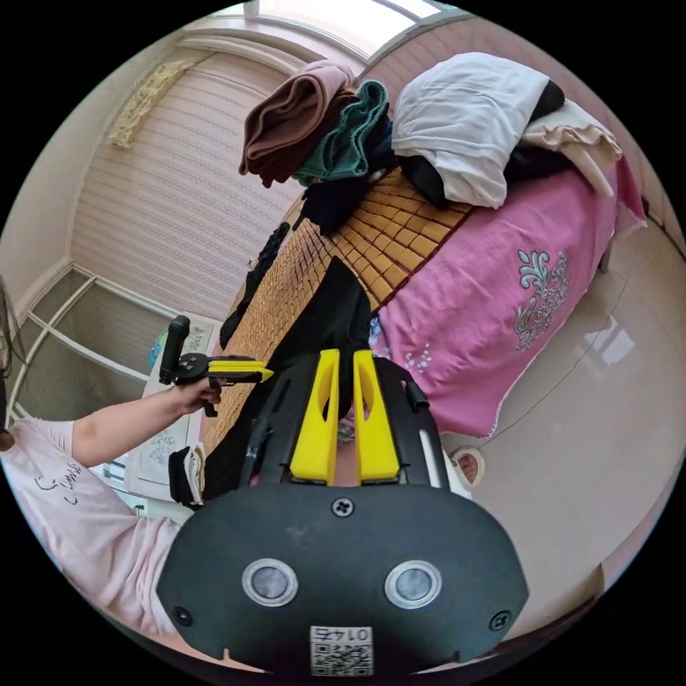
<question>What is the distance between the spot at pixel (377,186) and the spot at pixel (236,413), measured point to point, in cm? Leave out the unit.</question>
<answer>73.8</answer>
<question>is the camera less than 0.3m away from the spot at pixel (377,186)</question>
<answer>no</answer>
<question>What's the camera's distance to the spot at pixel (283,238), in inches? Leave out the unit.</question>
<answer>39.9</answer>
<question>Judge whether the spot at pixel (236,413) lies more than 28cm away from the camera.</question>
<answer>yes</answer>
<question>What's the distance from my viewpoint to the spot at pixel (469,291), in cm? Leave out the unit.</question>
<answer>16.1</answer>
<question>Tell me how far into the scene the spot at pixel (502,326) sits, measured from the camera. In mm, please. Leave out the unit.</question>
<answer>157</answer>
